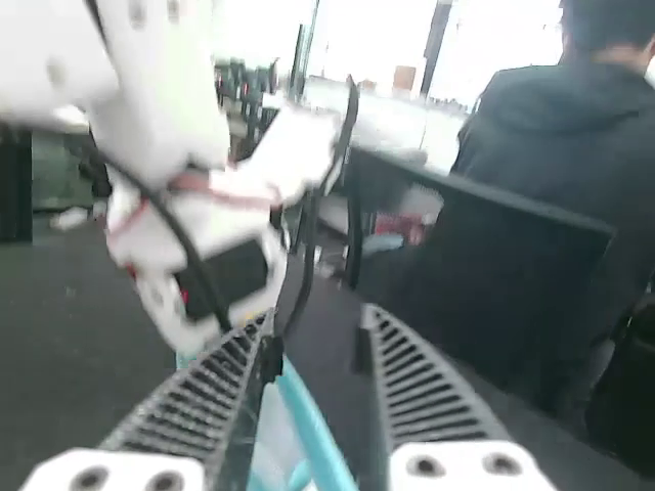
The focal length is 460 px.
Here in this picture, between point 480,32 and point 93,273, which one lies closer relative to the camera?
point 93,273

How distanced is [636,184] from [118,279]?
664 mm

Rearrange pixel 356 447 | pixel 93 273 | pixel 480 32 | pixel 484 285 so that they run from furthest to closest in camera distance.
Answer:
pixel 480 32
pixel 484 285
pixel 93 273
pixel 356 447

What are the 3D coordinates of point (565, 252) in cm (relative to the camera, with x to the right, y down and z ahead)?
(31.5, 0.9, 63.7)

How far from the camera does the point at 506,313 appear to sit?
701 millimetres

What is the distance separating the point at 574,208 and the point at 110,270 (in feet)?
2.023

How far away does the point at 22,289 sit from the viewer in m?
0.466

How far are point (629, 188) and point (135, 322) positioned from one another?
0.633m

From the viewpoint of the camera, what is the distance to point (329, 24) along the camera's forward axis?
3109 mm

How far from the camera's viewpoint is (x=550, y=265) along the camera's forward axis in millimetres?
653

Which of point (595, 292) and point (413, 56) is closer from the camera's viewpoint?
point (595, 292)

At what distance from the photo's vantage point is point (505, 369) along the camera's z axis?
72.0cm

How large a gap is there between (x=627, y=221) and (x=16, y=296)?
737mm

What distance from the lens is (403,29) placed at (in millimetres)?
2894

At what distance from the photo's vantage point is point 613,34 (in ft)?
2.177

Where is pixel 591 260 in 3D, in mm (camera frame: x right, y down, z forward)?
(344, 20, 625)

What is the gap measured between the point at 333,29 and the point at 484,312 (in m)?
2.861

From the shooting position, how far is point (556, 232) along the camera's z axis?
2.089ft

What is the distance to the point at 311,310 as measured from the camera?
53.9 cm

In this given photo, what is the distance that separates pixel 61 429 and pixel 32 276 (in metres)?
0.228

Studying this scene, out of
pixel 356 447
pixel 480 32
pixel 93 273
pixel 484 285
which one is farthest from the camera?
pixel 480 32

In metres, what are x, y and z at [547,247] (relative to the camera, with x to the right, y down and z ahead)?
(0.296, 0.002, 0.650)

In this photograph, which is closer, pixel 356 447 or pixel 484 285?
pixel 356 447
